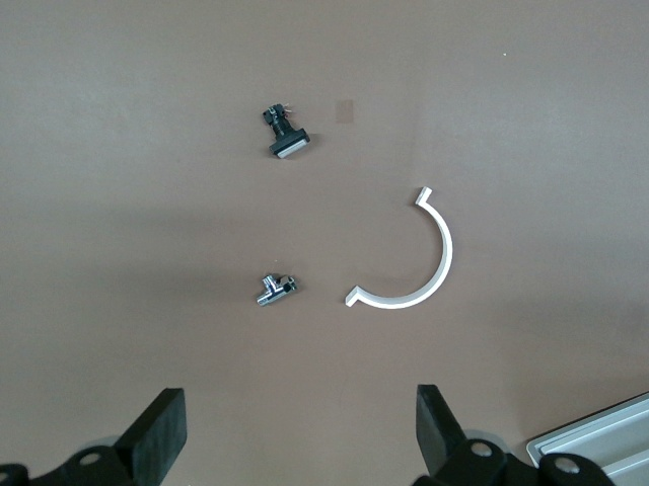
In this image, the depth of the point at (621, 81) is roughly 19.7 in.
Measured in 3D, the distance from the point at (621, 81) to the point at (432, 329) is 16.1 in.
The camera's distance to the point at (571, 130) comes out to 20.2 in.
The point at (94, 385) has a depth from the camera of 24.1 in.
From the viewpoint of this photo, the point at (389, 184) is 21.1 in away.
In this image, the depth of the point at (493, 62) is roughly 19.7 in.
